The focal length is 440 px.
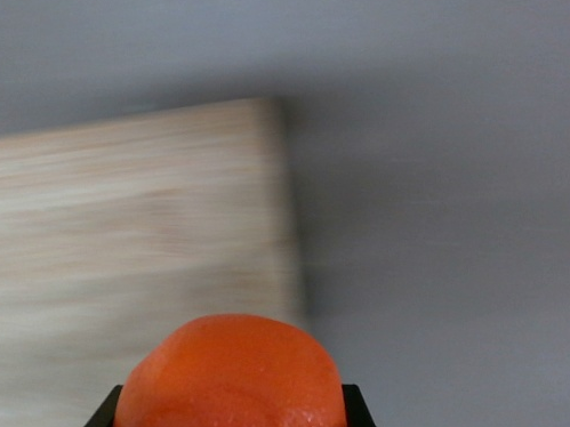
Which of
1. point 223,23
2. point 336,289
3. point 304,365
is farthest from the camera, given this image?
point 336,289

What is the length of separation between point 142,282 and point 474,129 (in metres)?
0.179

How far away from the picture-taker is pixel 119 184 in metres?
0.200

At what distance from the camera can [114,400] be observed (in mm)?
136

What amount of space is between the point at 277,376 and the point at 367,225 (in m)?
0.129

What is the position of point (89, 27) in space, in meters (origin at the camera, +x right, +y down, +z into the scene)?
(-0.083, -0.079, 0.187)

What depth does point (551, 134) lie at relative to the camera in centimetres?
22.2

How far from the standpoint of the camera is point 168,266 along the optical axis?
0.217 m

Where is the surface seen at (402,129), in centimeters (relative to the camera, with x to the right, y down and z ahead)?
(5.5, -4.0, 21.5)

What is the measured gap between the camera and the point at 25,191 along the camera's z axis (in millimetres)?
198

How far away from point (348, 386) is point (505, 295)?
5.76 inches

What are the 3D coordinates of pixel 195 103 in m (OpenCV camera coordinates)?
(-0.041, -0.050, 0.202)

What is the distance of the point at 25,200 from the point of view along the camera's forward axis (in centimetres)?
19.9

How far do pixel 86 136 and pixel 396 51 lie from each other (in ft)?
0.466

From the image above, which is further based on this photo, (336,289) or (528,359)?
(528,359)

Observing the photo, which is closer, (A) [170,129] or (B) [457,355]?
(A) [170,129]

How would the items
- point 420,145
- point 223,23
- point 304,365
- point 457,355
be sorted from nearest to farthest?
point 304,365 → point 223,23 → point 420,145 → point 457,355

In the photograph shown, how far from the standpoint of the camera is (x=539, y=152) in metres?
0.224

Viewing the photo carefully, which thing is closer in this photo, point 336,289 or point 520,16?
point 520,16

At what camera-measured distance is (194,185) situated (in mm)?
203

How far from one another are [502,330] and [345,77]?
0.572 feet

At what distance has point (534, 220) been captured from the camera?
238mm

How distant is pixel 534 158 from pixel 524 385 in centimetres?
14.8
